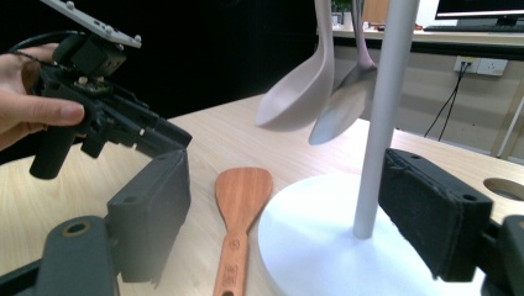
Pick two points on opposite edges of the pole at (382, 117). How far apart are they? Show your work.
Actual span ≈ 1.6 cm
Endpoints: (371, 116), (394, 120)
Span in pixels = √((394 − 371)² + (120 − 116)²) = 23 px
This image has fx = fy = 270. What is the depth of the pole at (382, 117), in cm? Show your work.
Distance = focal length × actual span / span in pixels = 270 × 1.6 / 23 = 18.8 cm
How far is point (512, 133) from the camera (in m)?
1.12
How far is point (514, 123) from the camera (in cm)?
109.5
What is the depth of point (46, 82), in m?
0.21
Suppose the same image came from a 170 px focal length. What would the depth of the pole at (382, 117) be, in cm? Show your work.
Distance = focal length × actual span / span in pixels = 170 × 1.6 / 23 = 11.8 cm
